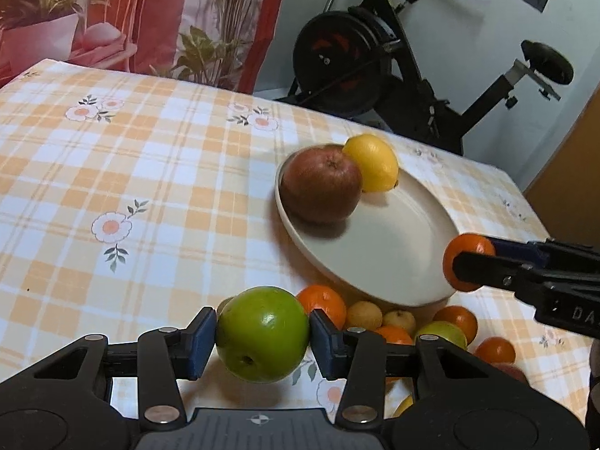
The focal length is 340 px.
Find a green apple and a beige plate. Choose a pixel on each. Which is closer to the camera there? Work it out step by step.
Green apple: at (262, 332), depth: about 13.2 cm
Beige plate: at (389, 249), depth: about 29.1 cm
Comparison: 13.2 < 29.1
Answer: green apple
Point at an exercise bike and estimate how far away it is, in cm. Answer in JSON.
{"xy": [344, 52], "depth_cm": 118.5}
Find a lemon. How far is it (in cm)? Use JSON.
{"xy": [374, 155], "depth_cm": 30.5}
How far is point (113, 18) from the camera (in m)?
0.479
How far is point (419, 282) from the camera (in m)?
0.270
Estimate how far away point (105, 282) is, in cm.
20.6
